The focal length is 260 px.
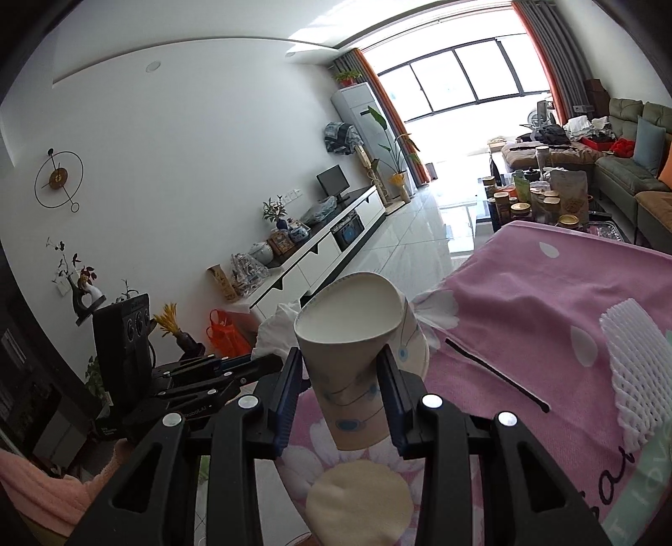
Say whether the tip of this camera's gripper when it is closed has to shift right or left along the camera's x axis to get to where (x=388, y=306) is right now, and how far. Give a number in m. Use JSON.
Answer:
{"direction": "right", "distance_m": 0.022}

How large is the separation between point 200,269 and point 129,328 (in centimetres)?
160.5

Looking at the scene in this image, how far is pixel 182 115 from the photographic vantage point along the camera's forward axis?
137.6 centimetres

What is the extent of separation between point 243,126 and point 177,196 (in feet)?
3.007

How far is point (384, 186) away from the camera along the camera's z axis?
9.881 ft

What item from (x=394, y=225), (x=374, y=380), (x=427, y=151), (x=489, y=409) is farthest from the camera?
(x=427, y=151)

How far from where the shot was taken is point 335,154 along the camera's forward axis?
8.994 ft

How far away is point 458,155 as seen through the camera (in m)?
3.654

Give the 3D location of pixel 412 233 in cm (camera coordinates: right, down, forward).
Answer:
(66.0, -51.5, 220.4)

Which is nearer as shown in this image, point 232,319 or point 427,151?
point 232,319

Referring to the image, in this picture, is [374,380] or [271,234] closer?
[374,380]

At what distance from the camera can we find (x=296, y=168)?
7.489 ft

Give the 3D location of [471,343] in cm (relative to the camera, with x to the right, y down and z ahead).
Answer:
(11.7, 4.6, 20.2)

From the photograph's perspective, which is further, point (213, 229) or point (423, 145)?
point (423, 145)

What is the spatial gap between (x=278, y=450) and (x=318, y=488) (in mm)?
132

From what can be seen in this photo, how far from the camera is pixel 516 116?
2709 millimetres

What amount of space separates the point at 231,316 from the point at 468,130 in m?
4.455

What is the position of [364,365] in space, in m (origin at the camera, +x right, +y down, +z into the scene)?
(0.011, 0.032, 0.108)

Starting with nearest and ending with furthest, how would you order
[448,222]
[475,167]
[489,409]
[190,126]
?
[489,409] → [190,126] → [448,222] → [475,167]

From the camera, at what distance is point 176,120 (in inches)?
53.08

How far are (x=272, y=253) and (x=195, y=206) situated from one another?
68.9 centimetres

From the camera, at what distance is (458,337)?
0.215 m

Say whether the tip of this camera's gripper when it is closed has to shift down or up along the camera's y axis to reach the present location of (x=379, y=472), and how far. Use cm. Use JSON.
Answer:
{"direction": "down", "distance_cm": 9.1}

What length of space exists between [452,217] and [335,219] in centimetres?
107.1

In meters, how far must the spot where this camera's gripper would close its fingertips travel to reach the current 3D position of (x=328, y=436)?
0.104

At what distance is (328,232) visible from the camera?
2.063 m

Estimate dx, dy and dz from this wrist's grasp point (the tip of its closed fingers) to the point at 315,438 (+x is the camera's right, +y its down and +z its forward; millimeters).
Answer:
(-21, 88, 63)
